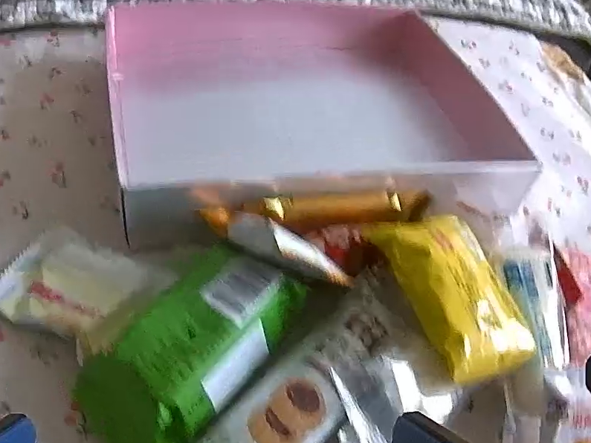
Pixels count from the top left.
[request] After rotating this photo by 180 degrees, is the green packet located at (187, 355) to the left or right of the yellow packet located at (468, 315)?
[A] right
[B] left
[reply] A
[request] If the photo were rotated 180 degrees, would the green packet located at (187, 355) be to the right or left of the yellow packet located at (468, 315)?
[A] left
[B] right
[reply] B
